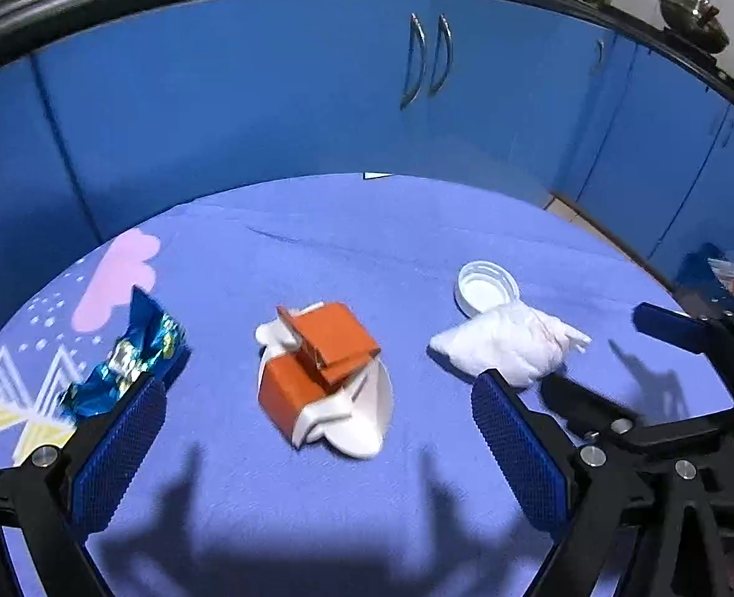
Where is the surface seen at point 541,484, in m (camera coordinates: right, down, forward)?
(0.040, 0.042, 0.073)

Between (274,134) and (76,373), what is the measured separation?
0.249 metres

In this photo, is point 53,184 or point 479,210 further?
point 479,210

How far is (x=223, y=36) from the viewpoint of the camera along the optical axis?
0.696ft

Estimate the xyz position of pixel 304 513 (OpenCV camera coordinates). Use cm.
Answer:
(-2.3, 9.1, 14.2)

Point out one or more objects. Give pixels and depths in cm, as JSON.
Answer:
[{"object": "worktop", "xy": [319, 223], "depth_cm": 25.4}, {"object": "orange carton", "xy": [319, 365], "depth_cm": 15.7}, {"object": "blue wrapper", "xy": [130, 358], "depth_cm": 14.4}]

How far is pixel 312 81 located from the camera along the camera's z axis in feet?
0.967

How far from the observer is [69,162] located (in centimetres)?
19.4

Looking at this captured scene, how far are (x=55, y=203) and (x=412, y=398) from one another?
0.271m

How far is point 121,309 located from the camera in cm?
18.9

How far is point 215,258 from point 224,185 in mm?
116

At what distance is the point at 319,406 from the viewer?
154 mm

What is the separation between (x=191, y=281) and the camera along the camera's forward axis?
8.22 inches

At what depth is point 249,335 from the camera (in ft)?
0.632

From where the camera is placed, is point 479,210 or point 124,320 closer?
point 124,320

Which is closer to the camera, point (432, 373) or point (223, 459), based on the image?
point (223, 459)

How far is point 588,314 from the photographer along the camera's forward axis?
0.768 ft

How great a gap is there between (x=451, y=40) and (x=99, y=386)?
1.538ft
